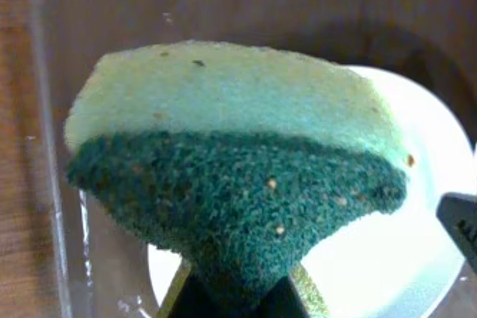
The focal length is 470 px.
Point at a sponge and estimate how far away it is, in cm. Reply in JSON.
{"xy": [234, 139], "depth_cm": 6.8}
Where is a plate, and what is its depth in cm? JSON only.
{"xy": [383, 268], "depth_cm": 29.0}
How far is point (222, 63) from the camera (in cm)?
7.7
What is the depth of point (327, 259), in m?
0.281
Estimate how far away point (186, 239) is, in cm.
7.2
